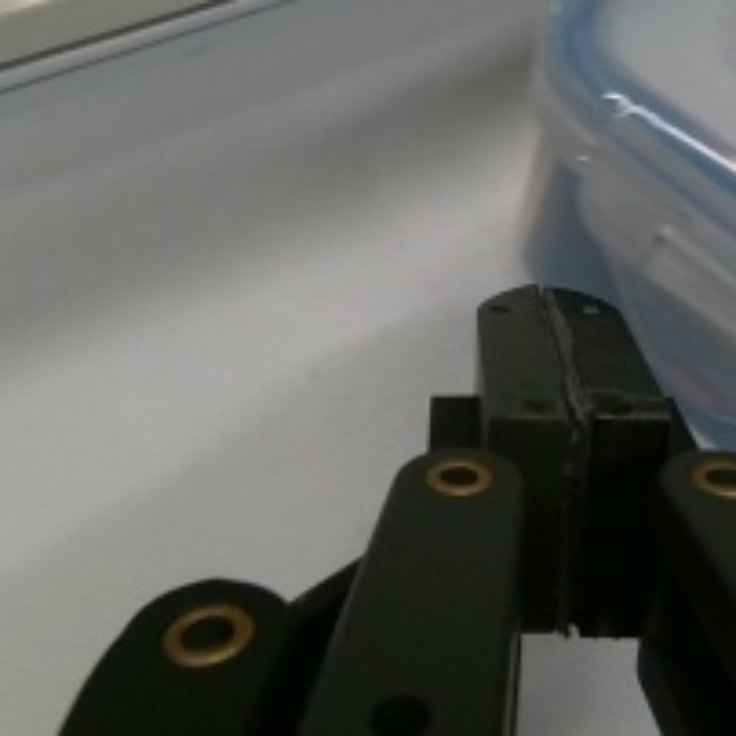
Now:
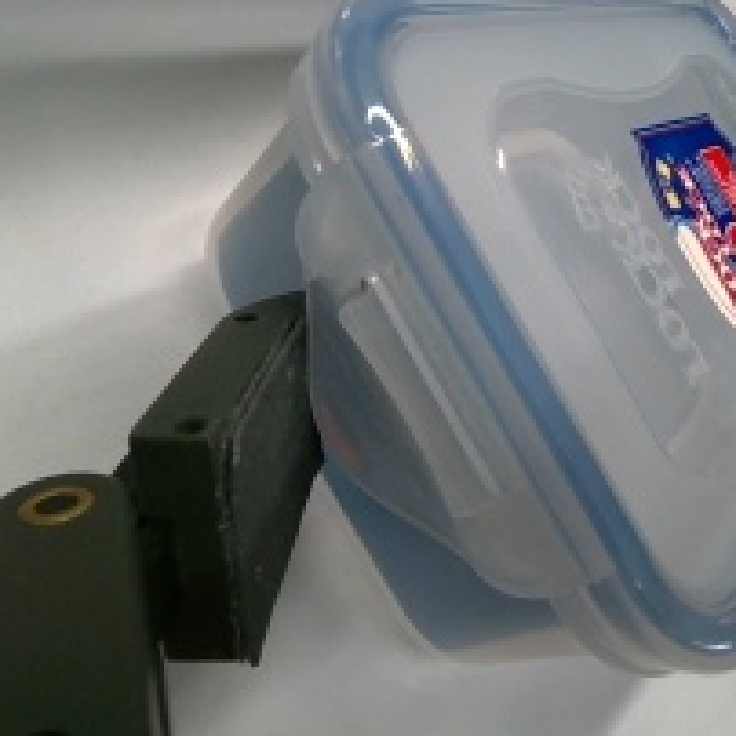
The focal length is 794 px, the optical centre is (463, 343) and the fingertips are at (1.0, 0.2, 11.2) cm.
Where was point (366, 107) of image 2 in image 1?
[601, 90]
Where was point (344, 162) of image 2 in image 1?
[602, 143]
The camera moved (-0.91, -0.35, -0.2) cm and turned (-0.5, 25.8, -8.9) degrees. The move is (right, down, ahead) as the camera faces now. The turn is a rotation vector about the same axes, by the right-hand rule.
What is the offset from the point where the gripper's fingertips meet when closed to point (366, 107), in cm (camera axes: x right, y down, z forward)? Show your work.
Same point in image 1: (601, 90)
Lens distortion: small
With the camera's turn undone = (601, 90) rotated by (0.5, -25.8, 8.9) degrees = (277, 75)
Shift in x = 277 - 366 = -89 px
Pixels from centre = 277 - 463 = -186 px
Depth = (focal length * move right - pixels from centre * move ahead) / shift = (794 * (-0.91) - (-186) * (-0.2)) / (-89) = (-722.54 - 37.2) / (-89) = -759.74 / (-89) = 8.5 cm
Right of the camera = (x - centre x) * depth / focal length = (366 - 463) * 8.5 / 794 = -1.0 cm
Down from the camera = (y - centre y) * depth / focal length = (107 - 343) * 8.5 / 794 = -2.5 cm
Offset = (right, down, depth) - fingertips = (-1.0, -2.5, 8.5) - (1.0, 0.2, 11.2) = (-2.0, -2.7, -2.7) cm
Between the fingers? no
